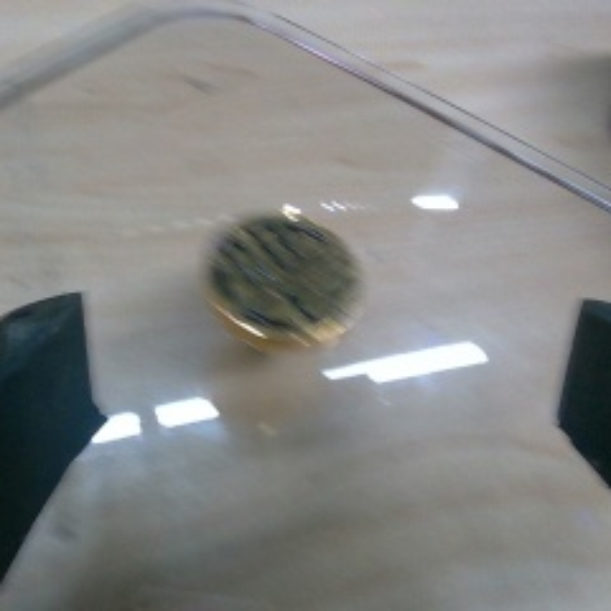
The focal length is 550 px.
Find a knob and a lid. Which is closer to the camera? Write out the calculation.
Knob: at (286, 278), depth: about 11.4 cm
Lid: at (500, 421), depth: about 14.1 cm
Comparison: 11.4 < 14.1
Closer to the camera: knob
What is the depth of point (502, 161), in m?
0.198
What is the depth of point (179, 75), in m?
0.201
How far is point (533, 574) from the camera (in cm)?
12.1
